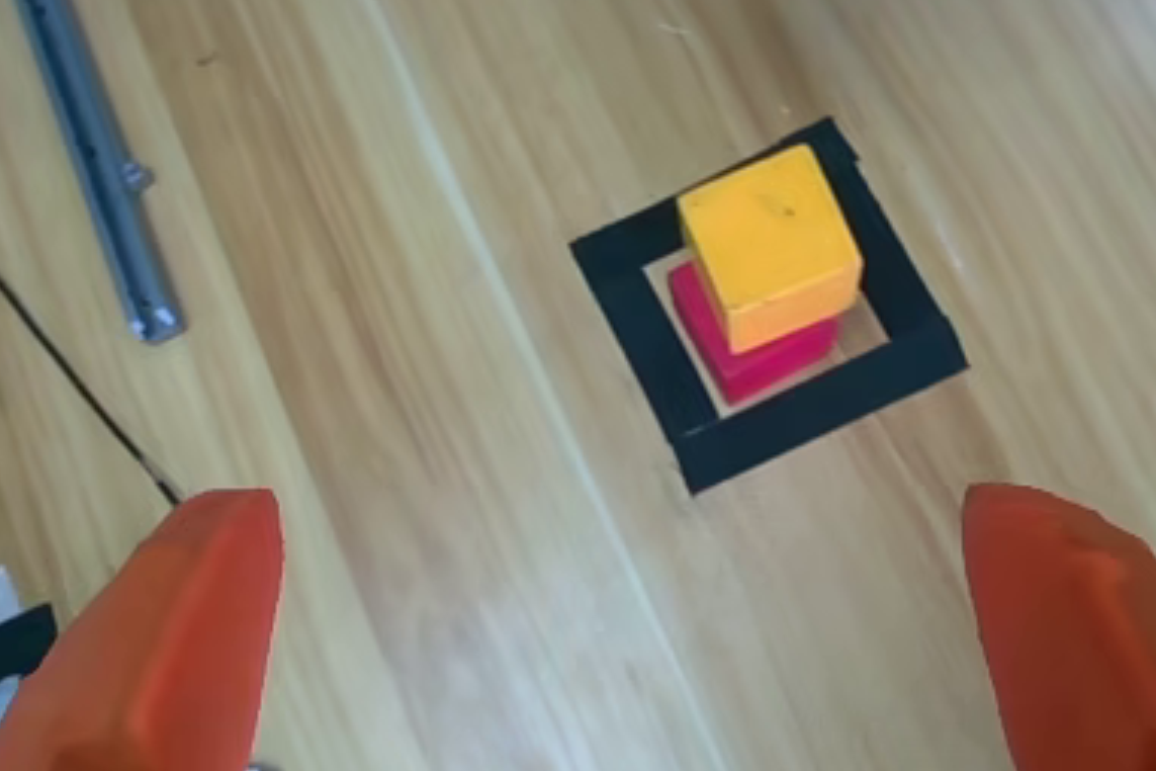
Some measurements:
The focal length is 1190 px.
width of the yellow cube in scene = 4 cm
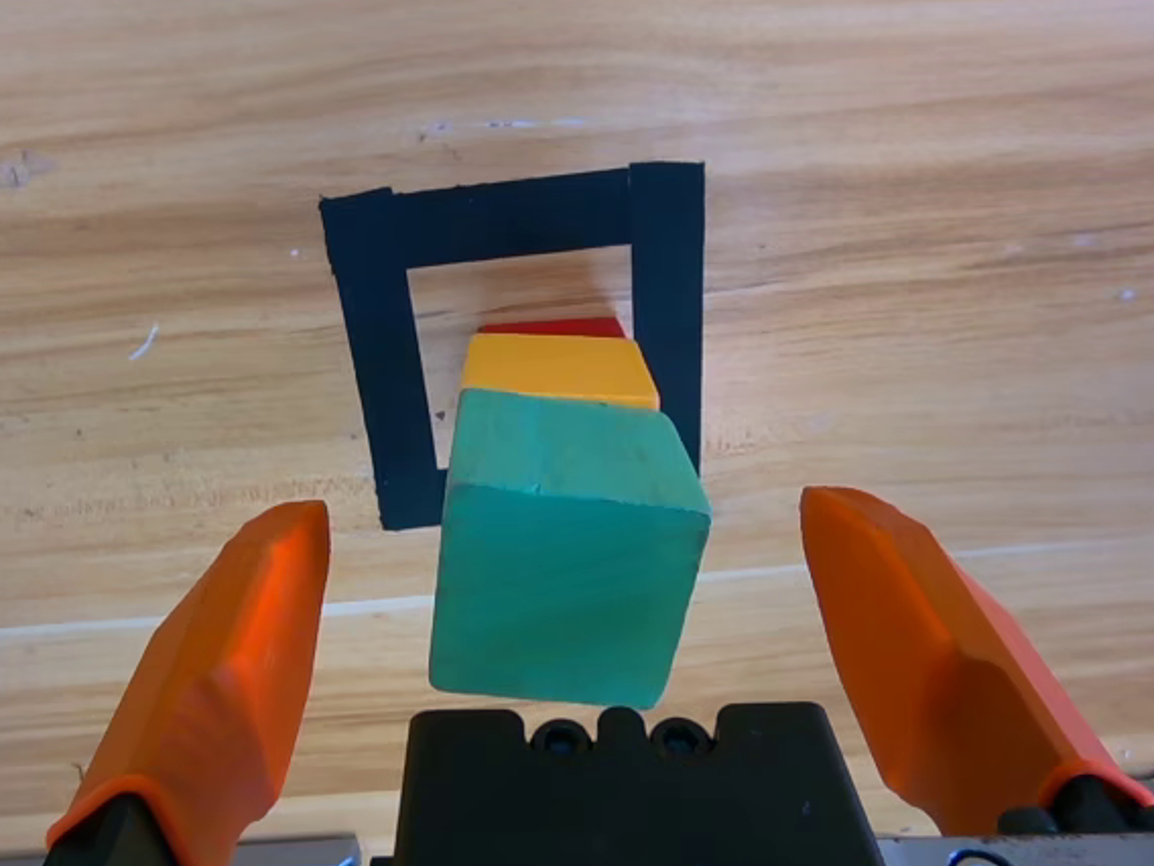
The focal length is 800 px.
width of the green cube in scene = 4 cm
